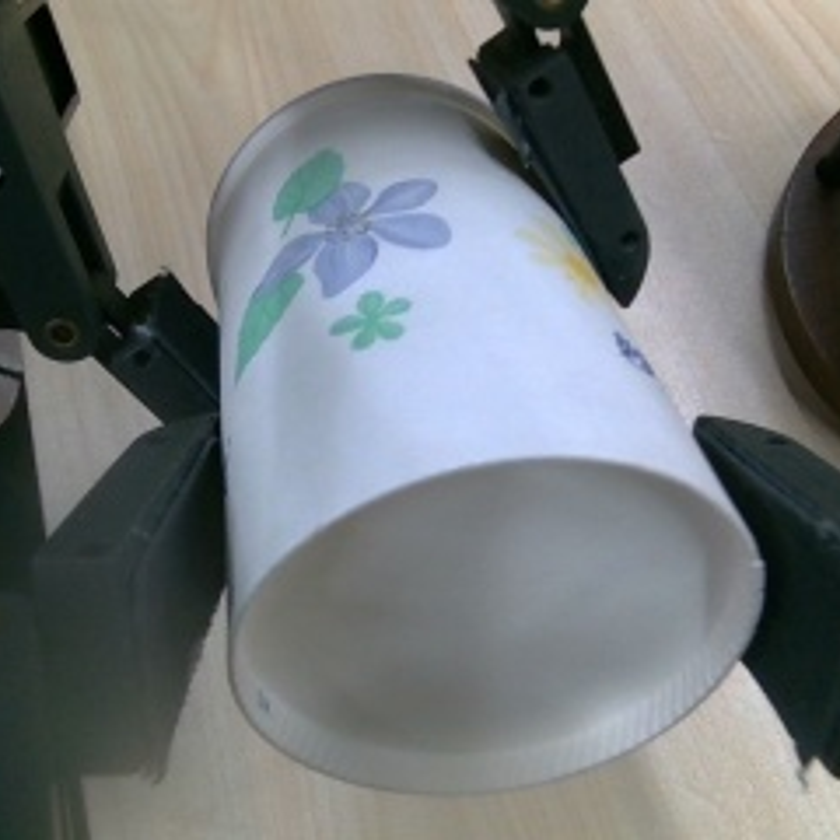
Measure longest side of the cup at (470, 509). (in cm)
Approximately 9.3 cm
How wide does the cup at (470, 509) measure in cm?
Approximately 4.3 cm
From where this photo was taken, how far away is the cup at (470, 509) in cm?
Approximately 6.6 cm
